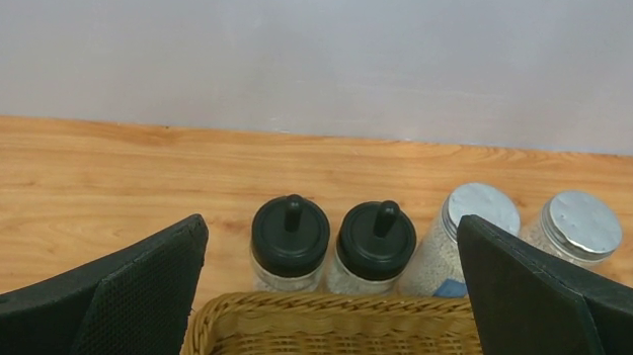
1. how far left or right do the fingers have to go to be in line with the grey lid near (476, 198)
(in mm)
right: 107 millimetres
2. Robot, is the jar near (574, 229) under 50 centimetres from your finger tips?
yes
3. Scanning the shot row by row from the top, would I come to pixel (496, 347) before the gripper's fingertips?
no
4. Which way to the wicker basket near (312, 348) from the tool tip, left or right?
left
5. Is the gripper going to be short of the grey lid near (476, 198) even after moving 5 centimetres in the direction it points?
yes
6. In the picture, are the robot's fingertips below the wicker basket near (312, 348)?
no
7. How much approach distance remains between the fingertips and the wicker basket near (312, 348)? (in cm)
approximately 4.1 centimetres
